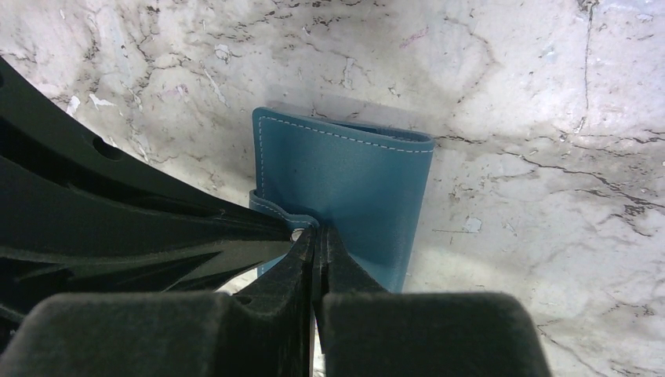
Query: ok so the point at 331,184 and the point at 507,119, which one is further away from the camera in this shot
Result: It's the point at 331,184.
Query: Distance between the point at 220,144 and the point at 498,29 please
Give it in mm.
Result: It's about 132 millimeters.
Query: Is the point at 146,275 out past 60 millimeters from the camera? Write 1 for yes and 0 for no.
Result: 1
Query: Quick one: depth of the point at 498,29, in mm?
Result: The depth is 106 millimeters.
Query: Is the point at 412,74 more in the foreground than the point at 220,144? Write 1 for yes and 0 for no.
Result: 1
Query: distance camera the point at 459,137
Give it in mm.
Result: Looks like 126 millimeters.
